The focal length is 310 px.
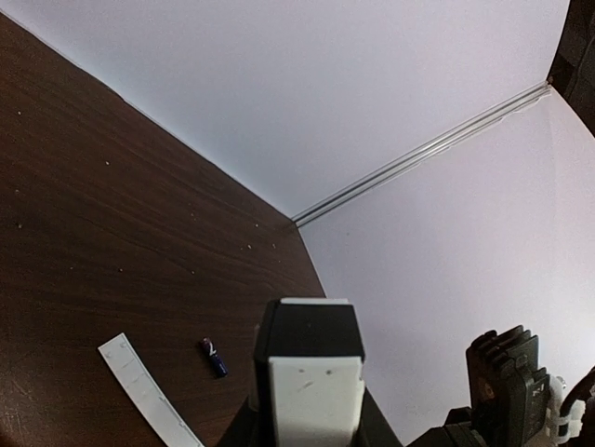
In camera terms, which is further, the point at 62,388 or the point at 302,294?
the point at 302,294

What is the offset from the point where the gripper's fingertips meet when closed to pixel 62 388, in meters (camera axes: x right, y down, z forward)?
(-0.153, 0.044, 0.045)

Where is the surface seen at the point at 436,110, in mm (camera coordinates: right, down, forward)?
(333, -312, 710)

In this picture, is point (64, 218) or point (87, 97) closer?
point (64, 218)

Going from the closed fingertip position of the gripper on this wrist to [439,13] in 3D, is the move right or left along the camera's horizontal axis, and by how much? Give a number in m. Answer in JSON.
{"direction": "right", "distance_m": 0.244}

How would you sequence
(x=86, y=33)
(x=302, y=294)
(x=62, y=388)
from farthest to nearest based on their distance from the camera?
(x=302, y=294) → (x=86, y=33) → (x=62, y=388)

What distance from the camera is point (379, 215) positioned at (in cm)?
85.5

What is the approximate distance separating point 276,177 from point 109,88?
0.43 meters

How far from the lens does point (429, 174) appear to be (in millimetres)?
835

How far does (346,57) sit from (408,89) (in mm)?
200

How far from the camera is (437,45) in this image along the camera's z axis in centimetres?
51.3

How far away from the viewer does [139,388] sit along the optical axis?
19.2cm

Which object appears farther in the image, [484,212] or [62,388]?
[484,212]

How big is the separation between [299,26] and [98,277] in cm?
42.0

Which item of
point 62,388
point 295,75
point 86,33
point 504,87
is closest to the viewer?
point 62,388

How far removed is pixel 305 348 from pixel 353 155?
72.9 centimetres

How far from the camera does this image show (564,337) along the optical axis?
0.58 m

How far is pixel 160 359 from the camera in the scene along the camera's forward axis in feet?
0.75

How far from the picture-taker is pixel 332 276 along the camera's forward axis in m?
0.85

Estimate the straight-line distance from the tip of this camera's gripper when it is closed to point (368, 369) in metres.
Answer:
0.73

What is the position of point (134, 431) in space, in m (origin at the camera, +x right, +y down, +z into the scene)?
(-0.121, 0.140, 0.167)

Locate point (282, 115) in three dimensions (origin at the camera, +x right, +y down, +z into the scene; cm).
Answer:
(-4.4, -21.7, 54.8)

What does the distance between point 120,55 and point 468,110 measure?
33.00 inches

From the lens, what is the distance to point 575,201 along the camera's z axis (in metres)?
0.65

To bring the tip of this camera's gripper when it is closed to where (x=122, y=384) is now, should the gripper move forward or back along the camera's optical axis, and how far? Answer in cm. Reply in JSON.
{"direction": "forward", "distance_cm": 8.7}

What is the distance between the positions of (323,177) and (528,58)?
0.69 m

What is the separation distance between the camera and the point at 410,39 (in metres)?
0.48
